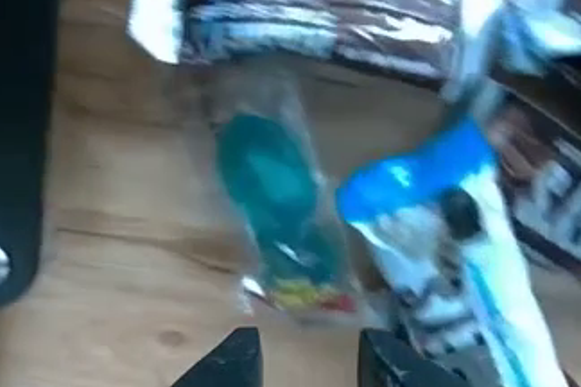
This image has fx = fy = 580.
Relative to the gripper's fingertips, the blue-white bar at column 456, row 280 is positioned 3.0 centimeters right, 1.0 centimeters up and 1.4 centimeters forward.
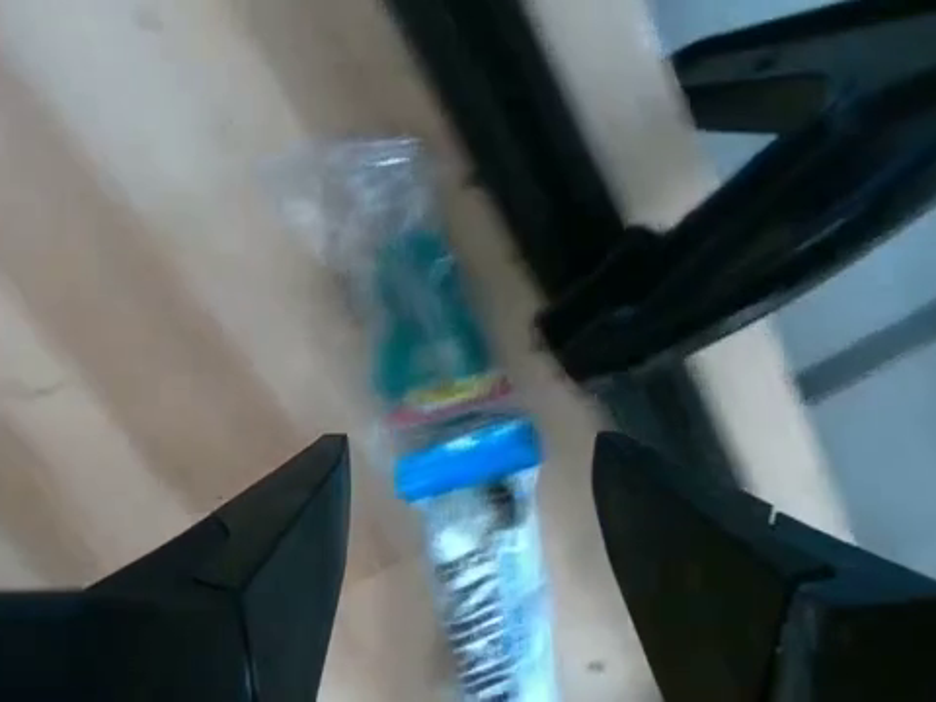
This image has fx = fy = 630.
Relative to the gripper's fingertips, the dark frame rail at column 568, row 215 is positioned 1.7 centimeters right, 3.8 centimeters up and 2.6 centimeters forward.
